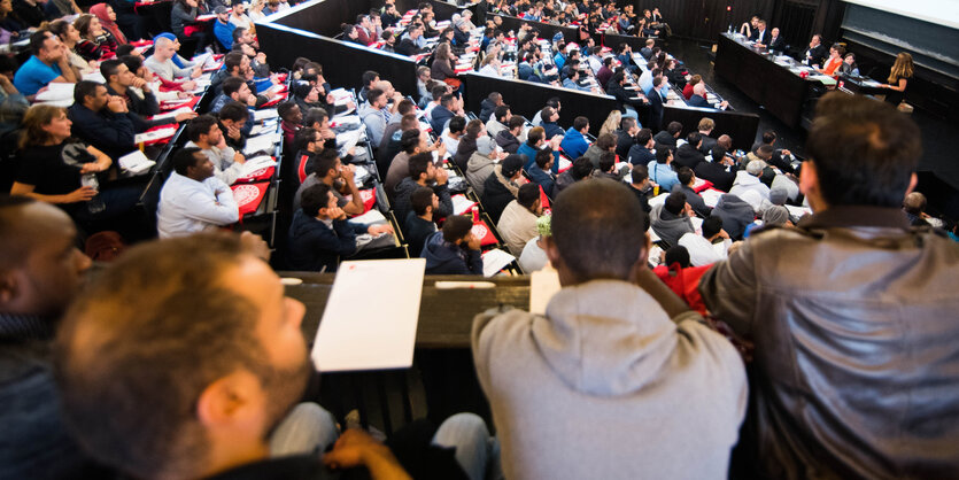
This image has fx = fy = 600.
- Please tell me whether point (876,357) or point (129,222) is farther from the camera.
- The more distant is point (129,222).
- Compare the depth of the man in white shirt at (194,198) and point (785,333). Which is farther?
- The man in white shirt at (194,198), it's more distant.
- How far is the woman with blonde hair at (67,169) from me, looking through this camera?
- Estimated at 11.5 ft.
